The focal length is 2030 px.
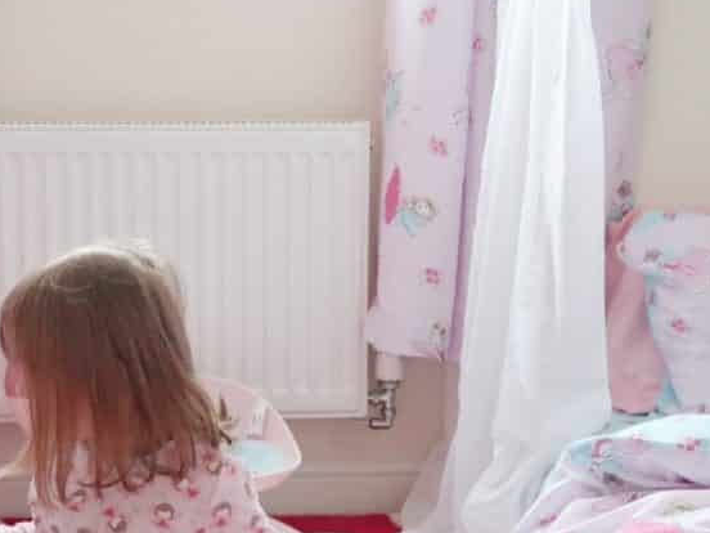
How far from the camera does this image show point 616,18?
10.5ft

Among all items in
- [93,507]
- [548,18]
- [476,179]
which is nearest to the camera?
[93,507]

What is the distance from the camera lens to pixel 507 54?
2883 millimetres

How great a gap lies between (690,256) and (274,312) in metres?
0.66

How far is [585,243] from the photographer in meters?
2.71

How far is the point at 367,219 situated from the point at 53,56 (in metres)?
0.56

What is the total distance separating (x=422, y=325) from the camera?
3180 mm

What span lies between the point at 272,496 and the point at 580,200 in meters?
0.92

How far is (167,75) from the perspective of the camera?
324cm

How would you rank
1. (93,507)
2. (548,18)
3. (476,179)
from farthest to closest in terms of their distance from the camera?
(476,179) → (548,18) → (93,507)

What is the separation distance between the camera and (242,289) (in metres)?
3.21

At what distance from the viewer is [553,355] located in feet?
8.95

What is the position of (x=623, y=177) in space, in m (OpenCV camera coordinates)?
(0.43, -0.14, 3.25)

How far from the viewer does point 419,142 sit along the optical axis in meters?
3.15

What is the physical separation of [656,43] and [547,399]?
0.78 m

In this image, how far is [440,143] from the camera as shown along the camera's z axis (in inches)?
124

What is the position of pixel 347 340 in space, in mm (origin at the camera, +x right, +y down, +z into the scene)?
(-11, 118, 3244)

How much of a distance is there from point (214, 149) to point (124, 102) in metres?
0.18

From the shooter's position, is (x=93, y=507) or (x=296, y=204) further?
(x=296, y=204)

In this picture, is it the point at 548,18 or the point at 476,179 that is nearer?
the point at 548,18

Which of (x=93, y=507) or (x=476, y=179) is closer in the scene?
(x=93, y=507)

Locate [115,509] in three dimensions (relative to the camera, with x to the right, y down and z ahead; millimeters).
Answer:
(-253, 256, 2133)

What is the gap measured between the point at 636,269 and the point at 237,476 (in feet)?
3.62
